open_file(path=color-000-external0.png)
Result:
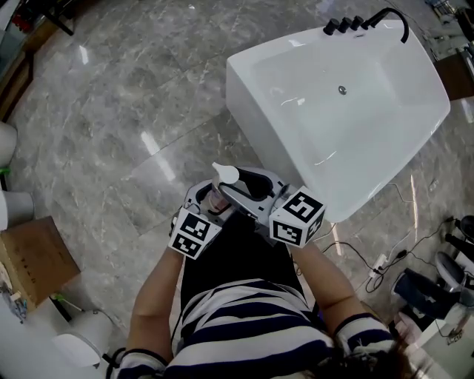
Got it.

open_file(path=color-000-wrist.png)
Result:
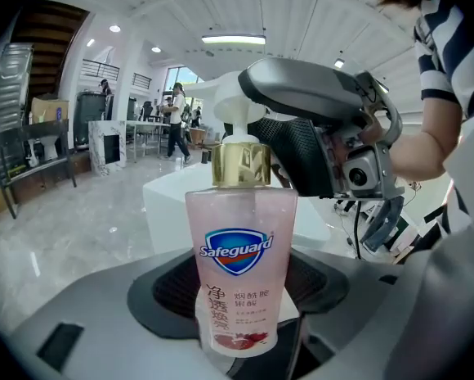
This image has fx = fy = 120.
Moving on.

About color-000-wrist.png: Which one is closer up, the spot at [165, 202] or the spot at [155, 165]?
Depth-wise, of the spot at [165, 202] and the spot at [155, 165], the nearer is the spot at [165, 202].
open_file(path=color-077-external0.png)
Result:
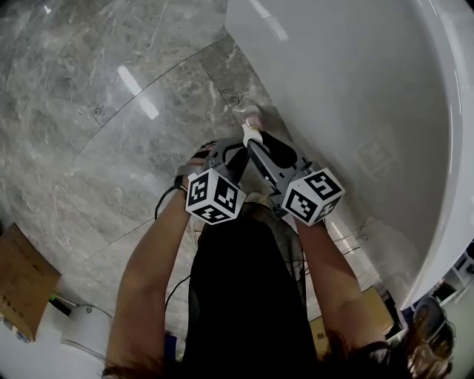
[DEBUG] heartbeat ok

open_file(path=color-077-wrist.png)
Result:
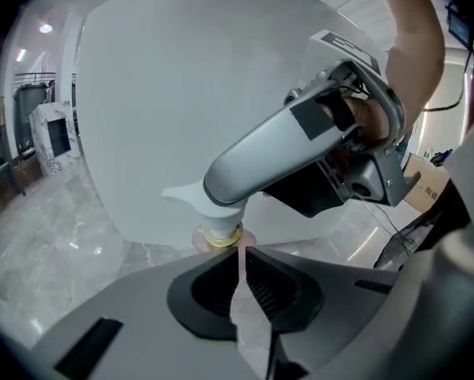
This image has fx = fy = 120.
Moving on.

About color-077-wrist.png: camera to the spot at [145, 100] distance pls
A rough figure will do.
From the lens, the spot at [145, 100] is about 13 cm away.
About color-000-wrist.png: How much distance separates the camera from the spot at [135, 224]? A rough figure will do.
From the lens, the spot at [135, 224] is about 84 cm away.
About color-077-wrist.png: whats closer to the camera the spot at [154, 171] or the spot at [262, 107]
Looking at the spot at [154, 171] and the spot at [262, 107], what sits nearer the lens is the spot at [262, 107].
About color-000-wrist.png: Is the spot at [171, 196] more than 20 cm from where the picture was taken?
yes
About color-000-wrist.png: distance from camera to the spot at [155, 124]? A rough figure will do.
From where the picture was taken, the spot at [155, 124] is about 219 cm away.
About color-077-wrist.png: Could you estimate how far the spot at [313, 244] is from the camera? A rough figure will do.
The scene depth at the spot at [313, 244] is 33 cm.
